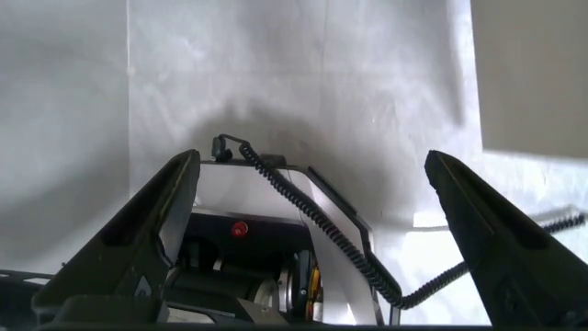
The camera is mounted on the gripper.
camera to the spot at pixel (548,224) distance pls
Report lengths in centimetres. Roughly is fine. Format: JSON

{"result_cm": 66}

Can you tell how far the spot at pixel (276,25) is from the camera, in centimetres? Roughly is fine. Format: JSON

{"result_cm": 76}

Work out how far the spot at pixel (78,97) is from the camera's viewpoint. Report lengths in centimetres. Roughly is fine. Format: JSON

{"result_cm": 74}

Estimate how far from the lens the spot at pixel (465,48) is. Report lengths in centimetres. Roughly is fine. Format: JSON

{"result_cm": 66}

please estimate depth for the spot at pixel (254,62)
Report lengths in centimetres. Roughly is fine. Format: JSON

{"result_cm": 78}

the spot at pixel (437,88) further than 100 centimeters from cam
Format: JSON

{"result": false}

What is the distance between the camera and the spot at pixel (35,221), in centimetres? Roughly is fine. Format: JSON

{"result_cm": 70}

